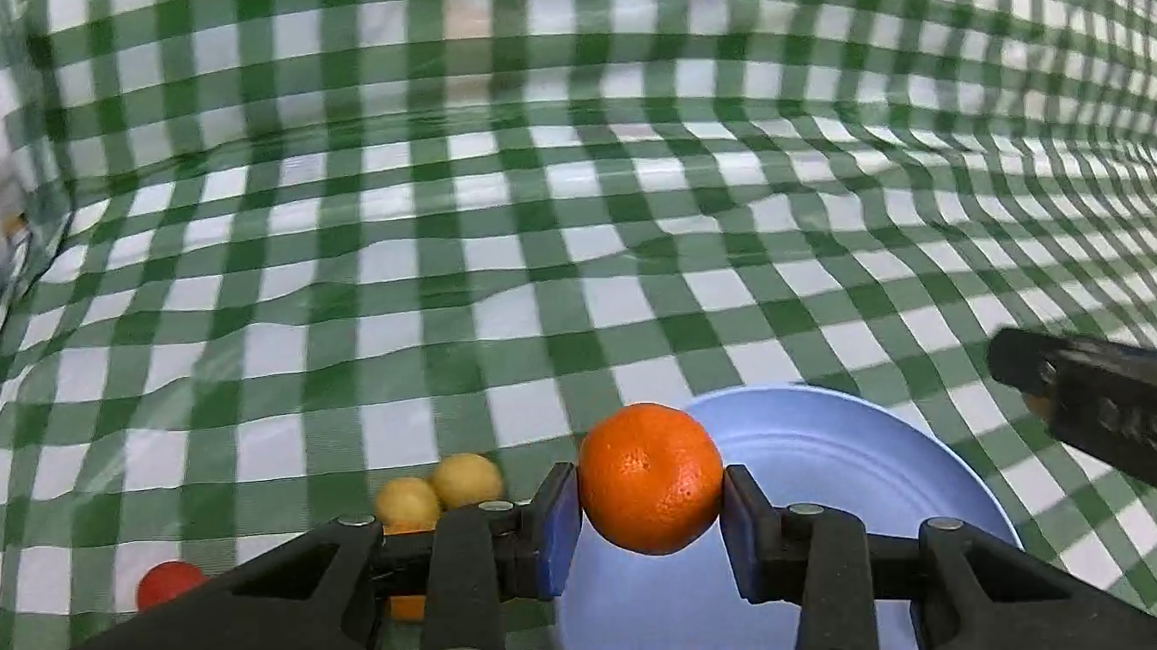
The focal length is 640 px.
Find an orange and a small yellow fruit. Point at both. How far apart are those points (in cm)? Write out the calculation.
Orange: pixel (650, 463), depth ≈ 13.9 cm
Small yellow fruit: pixel (463, 478), depth ≈ 24.4 cm
Gap in the image plane ≈ 8.2 cm
Depth gap = 24.4 − 13.9 = 10.5 cm
Straight-line distance = √(gap in the image plane² + depth gap²) = √(8.2² + 10.5²) = 13.3 cm
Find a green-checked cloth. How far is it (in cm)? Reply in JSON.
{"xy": [439, 102], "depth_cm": 42.6}
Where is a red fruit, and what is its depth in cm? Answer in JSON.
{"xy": [167, 579], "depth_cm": 17.2}
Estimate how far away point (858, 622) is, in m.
0.068
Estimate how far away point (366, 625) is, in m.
0.072
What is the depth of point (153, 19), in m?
0.294
